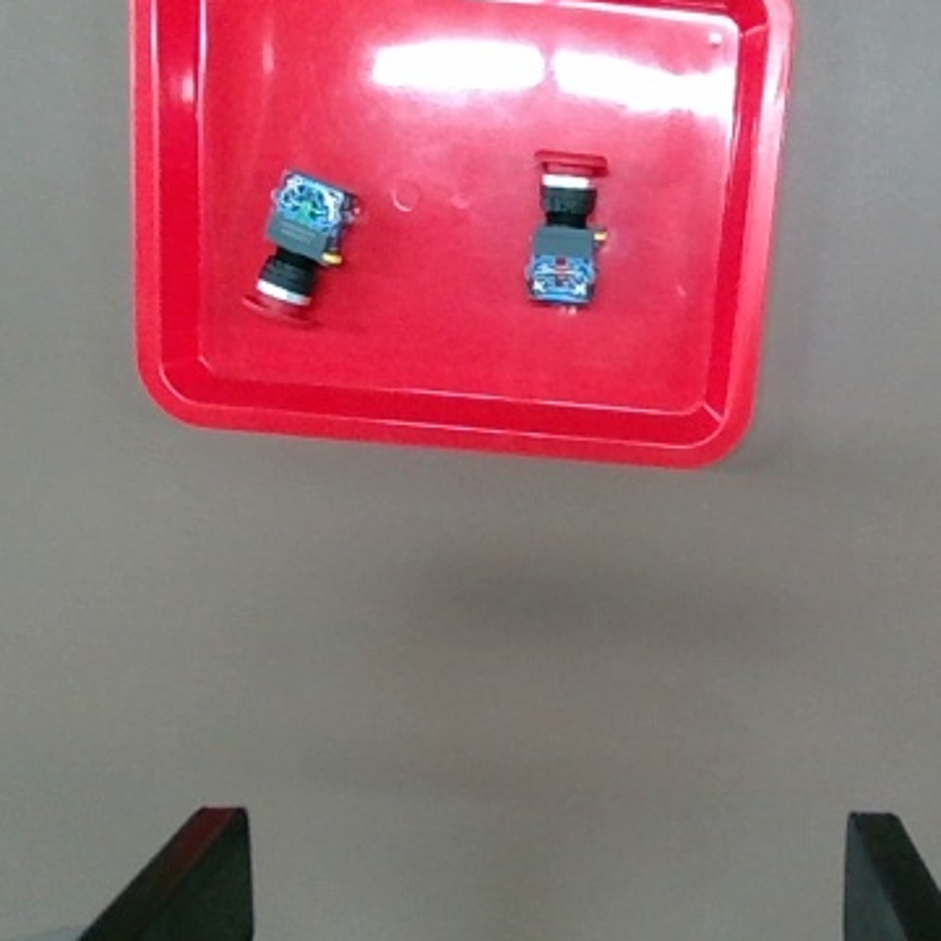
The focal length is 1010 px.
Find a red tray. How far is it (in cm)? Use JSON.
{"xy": [452, 376], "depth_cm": 57.0}
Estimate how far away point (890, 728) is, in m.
0.62
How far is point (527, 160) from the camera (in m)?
0.55
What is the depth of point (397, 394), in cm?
56.9
